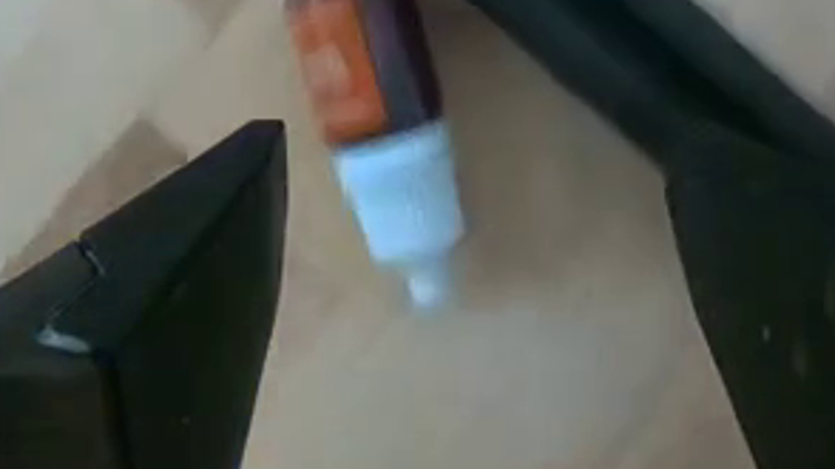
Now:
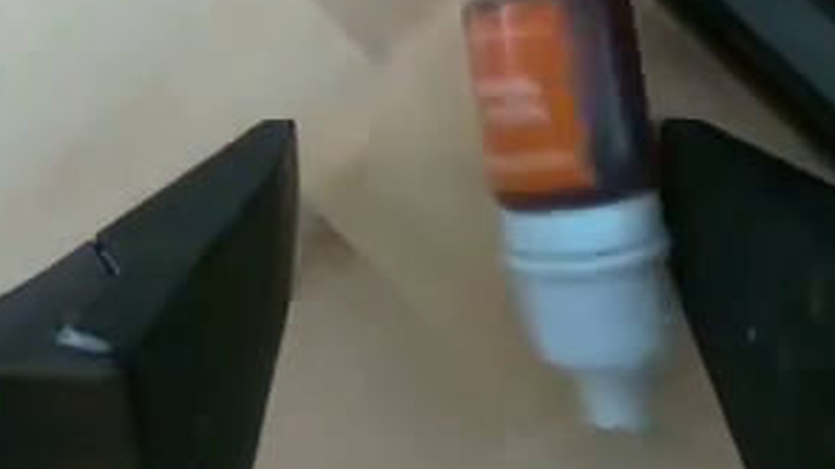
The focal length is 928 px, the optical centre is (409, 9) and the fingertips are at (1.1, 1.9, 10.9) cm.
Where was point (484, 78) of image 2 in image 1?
[305, 52]
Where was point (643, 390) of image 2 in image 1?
[447, 272]
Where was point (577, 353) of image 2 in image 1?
[396, 250]
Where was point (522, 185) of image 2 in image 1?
[342, 127]
